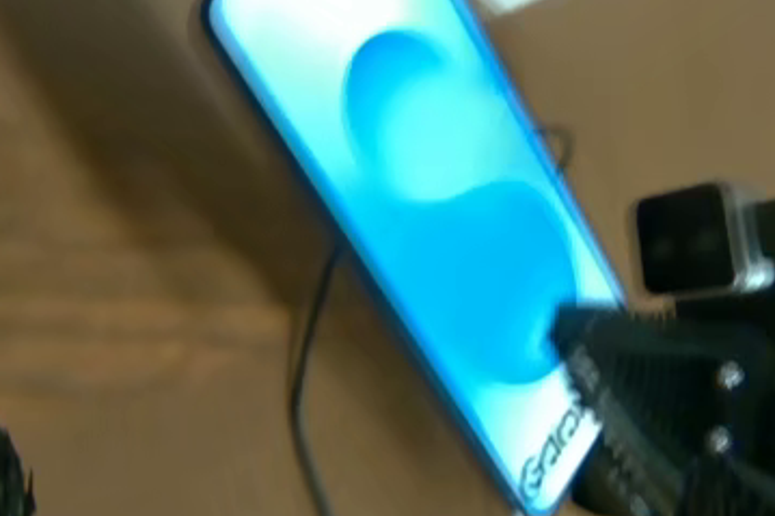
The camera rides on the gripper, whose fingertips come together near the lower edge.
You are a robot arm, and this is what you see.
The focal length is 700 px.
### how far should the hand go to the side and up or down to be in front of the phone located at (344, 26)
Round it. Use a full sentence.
The gripper is lined up with the phone once it moves 0 cm to the left and 5 cm up.

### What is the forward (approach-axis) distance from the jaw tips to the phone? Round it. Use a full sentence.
The along-axis distance from the fingertips to the phone works out to 10 cm.

